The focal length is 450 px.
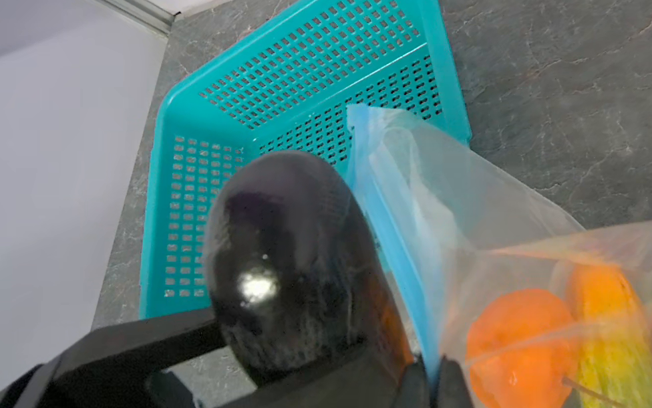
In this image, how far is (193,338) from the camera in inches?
5.74

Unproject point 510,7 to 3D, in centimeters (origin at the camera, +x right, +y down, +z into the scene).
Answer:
(17.8, -17.8, 39.2)

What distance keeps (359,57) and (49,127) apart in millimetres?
518

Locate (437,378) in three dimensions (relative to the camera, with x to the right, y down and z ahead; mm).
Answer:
(23, 32, 91)

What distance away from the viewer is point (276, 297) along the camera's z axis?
0.356 feet

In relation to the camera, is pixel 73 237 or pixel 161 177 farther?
pixel 73 237

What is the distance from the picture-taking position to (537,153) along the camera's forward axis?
0.353 metres

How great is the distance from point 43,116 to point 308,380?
0.779 metres

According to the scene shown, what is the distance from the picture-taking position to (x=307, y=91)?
1.746ft

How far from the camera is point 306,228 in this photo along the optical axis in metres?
0.109

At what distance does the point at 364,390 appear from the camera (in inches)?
4.56

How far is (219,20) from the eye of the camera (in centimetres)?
74.3

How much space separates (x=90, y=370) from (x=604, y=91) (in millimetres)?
359

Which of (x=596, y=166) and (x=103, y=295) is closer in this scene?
(x=596, y=166)

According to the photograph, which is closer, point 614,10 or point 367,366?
point 367,366

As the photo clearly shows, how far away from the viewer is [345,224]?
114 mm

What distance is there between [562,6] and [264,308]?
385mm
